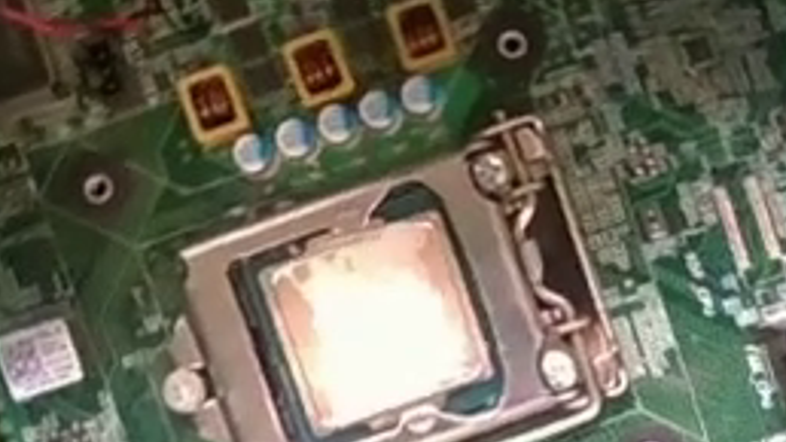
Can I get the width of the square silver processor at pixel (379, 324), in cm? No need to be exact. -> Around 3 cm across.
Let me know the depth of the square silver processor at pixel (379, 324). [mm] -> The depth is 204 mm.
